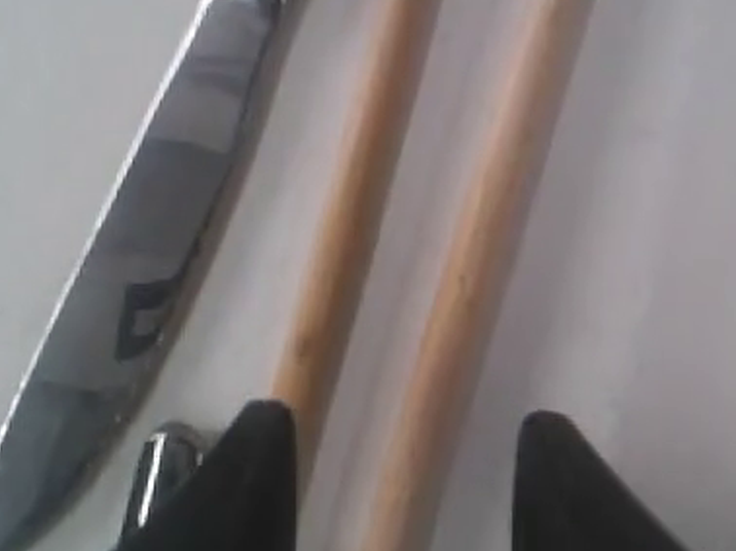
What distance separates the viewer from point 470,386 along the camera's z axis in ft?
0.518

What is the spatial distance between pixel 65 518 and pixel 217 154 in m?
0.069

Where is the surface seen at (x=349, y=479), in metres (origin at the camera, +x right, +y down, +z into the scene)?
(-0.003, 0.034, 0.162)

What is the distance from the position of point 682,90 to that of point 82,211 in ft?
0.329

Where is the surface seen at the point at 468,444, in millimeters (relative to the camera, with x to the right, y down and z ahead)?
(17, 28, 159)

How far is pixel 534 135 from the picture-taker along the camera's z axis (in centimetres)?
15.3

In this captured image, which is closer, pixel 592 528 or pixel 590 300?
pixel 592 528

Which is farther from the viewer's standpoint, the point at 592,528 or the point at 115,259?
the point at 115,259

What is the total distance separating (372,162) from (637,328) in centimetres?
5.1

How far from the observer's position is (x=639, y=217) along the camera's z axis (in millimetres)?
154

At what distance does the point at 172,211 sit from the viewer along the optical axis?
0.159 metres

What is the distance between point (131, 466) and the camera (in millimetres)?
167

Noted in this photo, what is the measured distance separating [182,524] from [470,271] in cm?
7.3

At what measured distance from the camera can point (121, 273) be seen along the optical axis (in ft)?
0.527

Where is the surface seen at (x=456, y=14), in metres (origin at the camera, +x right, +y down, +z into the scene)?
(0.014, -0.042, 0.153)

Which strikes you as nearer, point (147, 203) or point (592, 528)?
point (592, 528)

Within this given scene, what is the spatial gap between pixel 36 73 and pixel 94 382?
0.052 metres

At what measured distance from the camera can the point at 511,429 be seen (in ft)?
0.519

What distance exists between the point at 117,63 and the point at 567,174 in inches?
3.00

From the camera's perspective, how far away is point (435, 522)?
16.1cm

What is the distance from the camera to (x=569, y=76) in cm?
15.3
